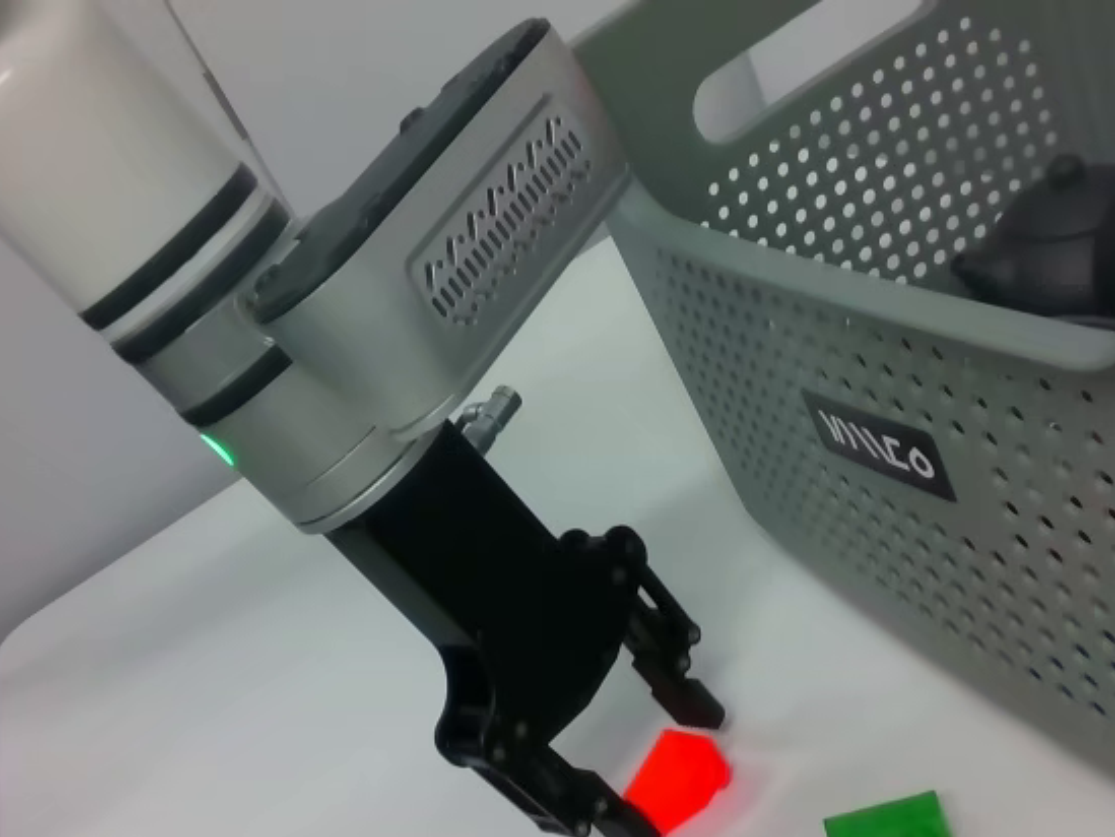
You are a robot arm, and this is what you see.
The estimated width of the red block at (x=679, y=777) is 0.033 m.
